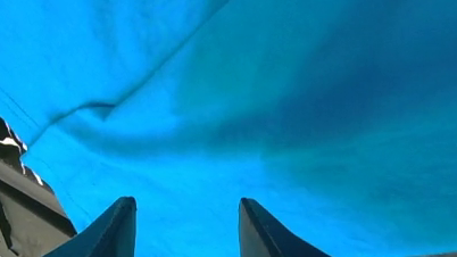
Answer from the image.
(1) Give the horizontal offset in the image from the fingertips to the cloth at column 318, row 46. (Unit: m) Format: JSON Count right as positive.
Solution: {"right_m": 0.037}
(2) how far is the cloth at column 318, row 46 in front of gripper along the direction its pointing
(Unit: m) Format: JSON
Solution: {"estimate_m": 0.019}
